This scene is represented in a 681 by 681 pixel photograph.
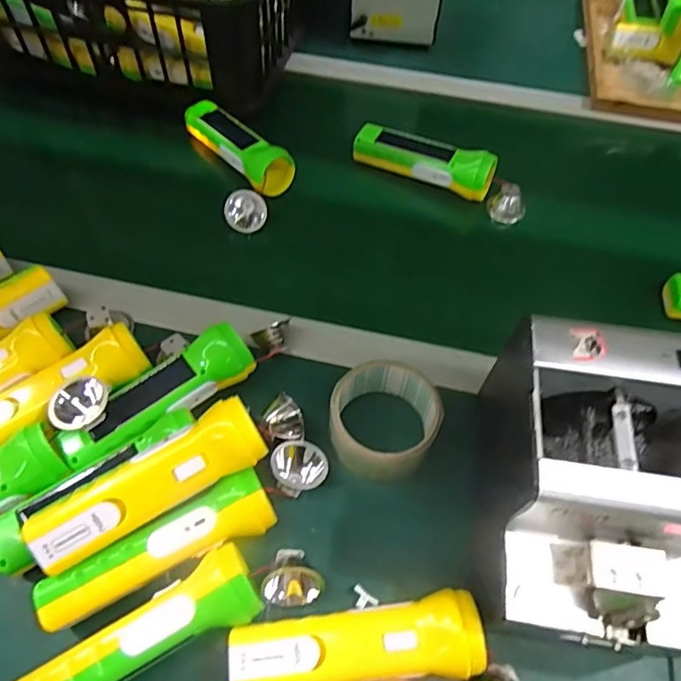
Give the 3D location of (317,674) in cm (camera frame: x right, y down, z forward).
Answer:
(-1.5, 21.2, 34.1)

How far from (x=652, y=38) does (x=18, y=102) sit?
0.903 meters

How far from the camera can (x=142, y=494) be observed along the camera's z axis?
14.23 inches

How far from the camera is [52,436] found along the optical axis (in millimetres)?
415

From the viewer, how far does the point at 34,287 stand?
48.1 cm

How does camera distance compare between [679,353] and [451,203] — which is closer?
[679,353]

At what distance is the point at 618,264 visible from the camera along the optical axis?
1.048 meters

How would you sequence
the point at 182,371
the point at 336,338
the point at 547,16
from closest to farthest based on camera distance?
1. the point at 182,371
2. the point at 336,338
3. the point at 547,16

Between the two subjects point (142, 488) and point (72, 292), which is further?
point (72, 292)

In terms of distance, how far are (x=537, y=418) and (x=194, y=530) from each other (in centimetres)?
24.2

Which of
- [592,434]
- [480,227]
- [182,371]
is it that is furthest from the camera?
[480,227]

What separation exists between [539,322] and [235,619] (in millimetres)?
280

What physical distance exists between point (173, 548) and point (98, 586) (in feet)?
0.175

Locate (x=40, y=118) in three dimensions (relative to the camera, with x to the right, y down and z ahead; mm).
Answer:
(-459, -339, 813)

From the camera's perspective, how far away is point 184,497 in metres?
0.375

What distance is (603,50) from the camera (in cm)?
75.3

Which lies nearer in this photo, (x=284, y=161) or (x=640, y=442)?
(x=640, y=442)

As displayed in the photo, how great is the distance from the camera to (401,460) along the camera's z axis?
1.338 feet

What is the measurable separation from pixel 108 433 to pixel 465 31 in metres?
0.941

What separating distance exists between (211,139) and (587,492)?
21.31 inches

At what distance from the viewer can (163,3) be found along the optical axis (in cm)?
60.1

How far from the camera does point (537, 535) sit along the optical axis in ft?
1.129

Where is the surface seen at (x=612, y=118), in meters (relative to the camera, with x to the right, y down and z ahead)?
(0.369, -0.300, 0.734)
